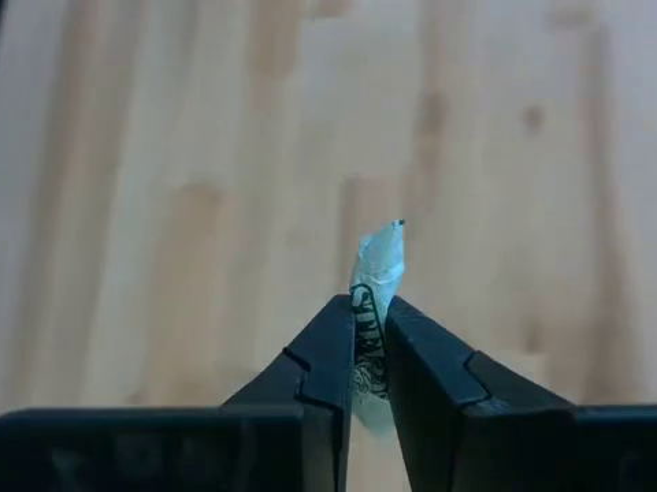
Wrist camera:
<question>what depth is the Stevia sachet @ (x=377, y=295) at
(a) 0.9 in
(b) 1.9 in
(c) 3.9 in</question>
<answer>(c) 3.9 in</answer>
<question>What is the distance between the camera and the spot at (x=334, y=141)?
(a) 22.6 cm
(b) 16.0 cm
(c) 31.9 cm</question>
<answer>(c) 31.9 cm</answer>
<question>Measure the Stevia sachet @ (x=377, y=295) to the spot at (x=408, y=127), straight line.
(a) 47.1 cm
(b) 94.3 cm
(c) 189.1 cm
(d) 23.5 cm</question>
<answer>(d) 23.5 cm</answer>
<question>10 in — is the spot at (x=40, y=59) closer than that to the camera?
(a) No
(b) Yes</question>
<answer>(a) No</answer>
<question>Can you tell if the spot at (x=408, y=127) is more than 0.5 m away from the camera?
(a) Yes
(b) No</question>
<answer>(b) No</answer>
